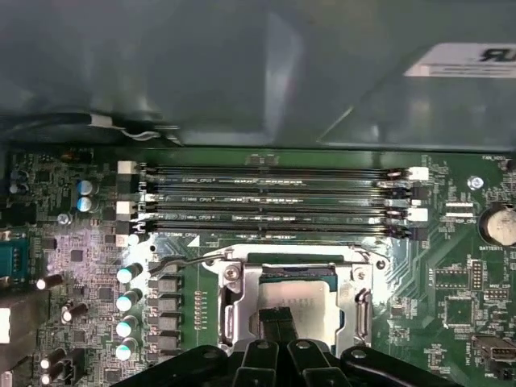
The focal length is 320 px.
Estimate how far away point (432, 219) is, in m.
0.18
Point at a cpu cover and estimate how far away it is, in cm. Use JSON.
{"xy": [239, 300], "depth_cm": 16.8}
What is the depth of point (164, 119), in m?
0.13
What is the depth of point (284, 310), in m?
0.16
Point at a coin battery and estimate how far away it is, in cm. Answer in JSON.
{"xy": [499, 224], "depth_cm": 17.0}
